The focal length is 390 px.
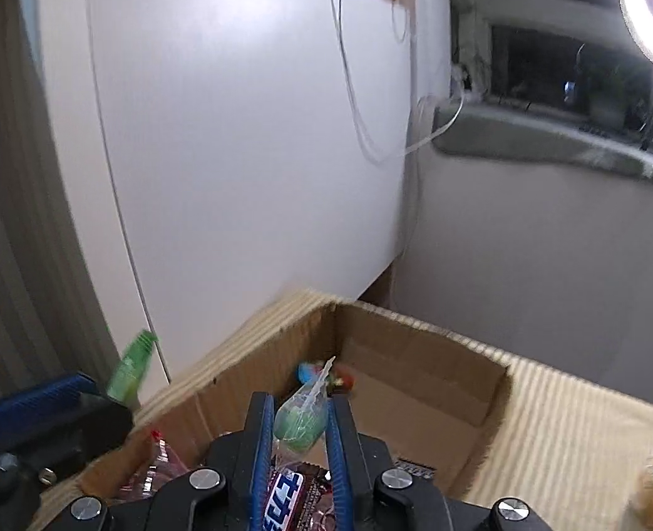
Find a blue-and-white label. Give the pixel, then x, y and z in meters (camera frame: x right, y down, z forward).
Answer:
(283, 515), at (-0.022, 0.137, 0.180)

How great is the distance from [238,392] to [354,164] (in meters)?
0.397

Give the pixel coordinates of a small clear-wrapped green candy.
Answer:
(300, 421)

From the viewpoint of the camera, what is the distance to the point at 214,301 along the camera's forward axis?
365mm

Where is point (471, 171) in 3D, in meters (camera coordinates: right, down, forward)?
(0.280, -0.184, 0.694)

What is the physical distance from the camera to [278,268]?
451 mm

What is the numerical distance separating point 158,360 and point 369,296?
580 mm

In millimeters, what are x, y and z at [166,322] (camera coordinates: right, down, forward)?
(-137, 48, 311)

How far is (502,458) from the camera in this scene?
0.243m

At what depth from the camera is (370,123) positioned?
1.872ft

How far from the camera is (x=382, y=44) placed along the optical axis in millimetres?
548

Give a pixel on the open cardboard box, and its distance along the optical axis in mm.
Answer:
(424, 361), 291 mm

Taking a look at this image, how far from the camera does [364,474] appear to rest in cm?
7.5

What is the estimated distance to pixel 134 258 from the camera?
0.267 meters

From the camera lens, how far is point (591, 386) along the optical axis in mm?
298

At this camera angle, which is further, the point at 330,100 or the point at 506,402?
the point at 330,100

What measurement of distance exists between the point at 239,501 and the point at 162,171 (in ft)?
0.872

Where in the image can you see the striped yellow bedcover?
(574, 449)

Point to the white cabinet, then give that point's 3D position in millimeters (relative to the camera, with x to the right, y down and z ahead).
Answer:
(242,148), at (-77, -112, 349)

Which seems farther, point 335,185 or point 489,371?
point 335,185

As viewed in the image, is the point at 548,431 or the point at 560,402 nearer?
the point at 548,431

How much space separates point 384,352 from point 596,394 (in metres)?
0.219
